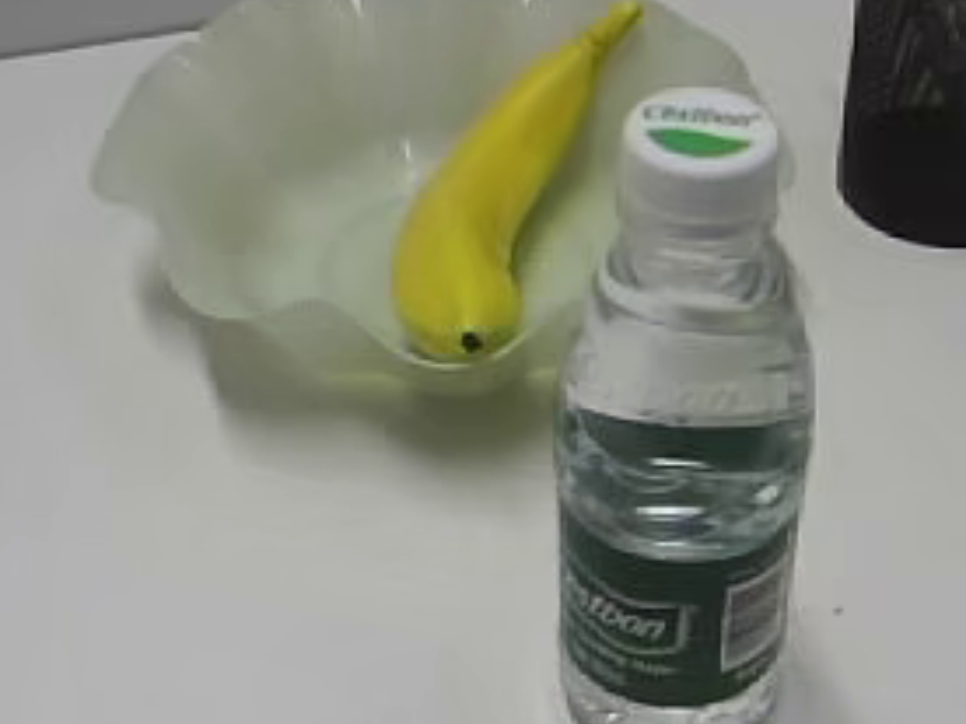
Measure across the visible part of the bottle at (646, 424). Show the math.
Actual size ≈ 5.7 cm
Edges: (554, 424), (813, 424)
Apparent size = 813 − 554 = 259 px
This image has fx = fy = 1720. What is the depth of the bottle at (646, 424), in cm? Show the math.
Distance from the camera = focal length × actual size ÷ apparent size = 1720 × 5.7 ÷ 259 = 37.9 cm
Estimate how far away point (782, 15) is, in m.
0.701
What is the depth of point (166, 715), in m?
0.444
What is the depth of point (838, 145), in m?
0.636
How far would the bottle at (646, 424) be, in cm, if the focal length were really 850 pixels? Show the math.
Distance from the camera = focal length × actual size ÷ apparent size = 850 × 5.7 ÷ 259 = 18.7 cm
